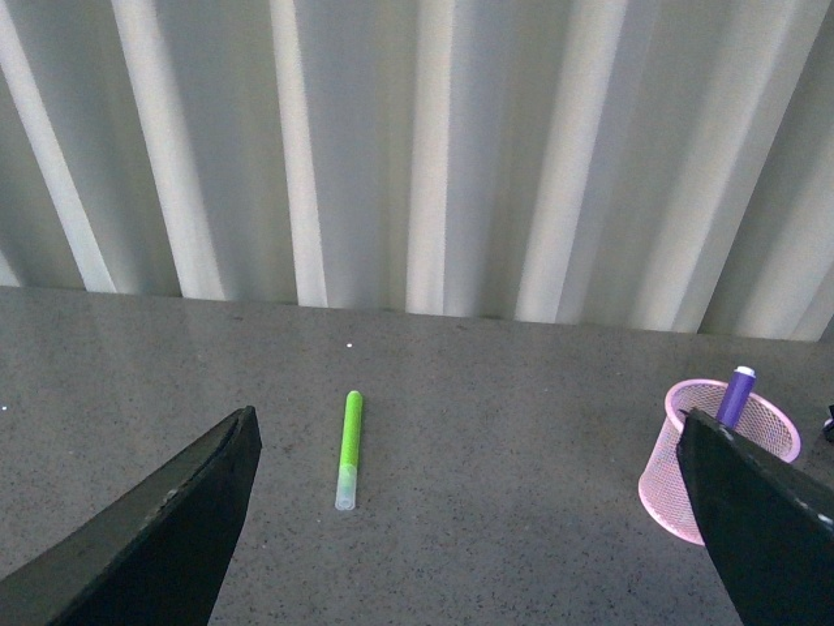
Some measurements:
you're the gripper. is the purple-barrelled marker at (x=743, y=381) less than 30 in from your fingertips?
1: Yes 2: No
1
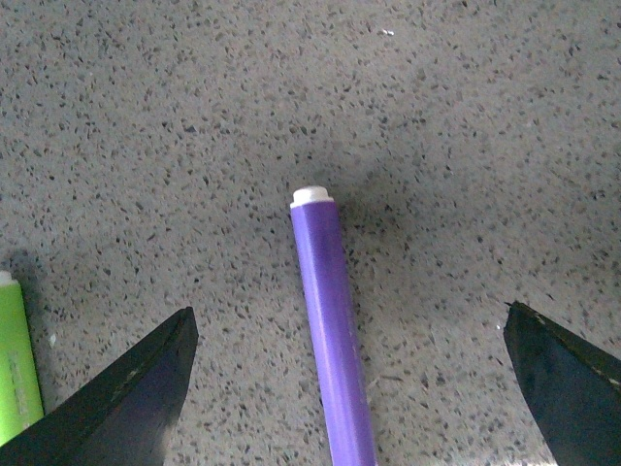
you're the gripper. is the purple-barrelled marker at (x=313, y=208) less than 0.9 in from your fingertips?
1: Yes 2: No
2
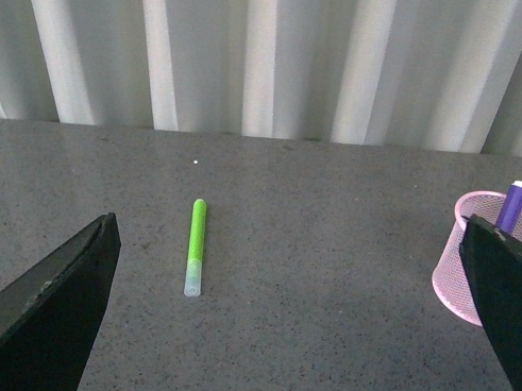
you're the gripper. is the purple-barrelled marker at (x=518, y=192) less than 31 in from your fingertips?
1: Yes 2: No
1
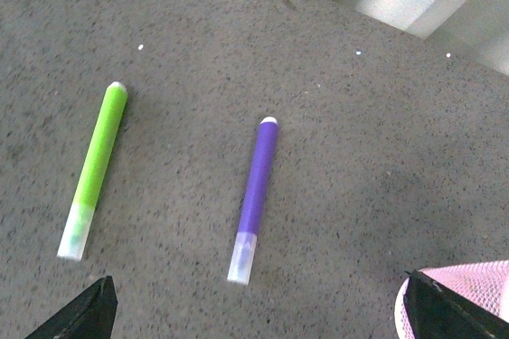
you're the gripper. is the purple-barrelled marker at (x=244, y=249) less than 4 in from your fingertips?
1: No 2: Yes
1
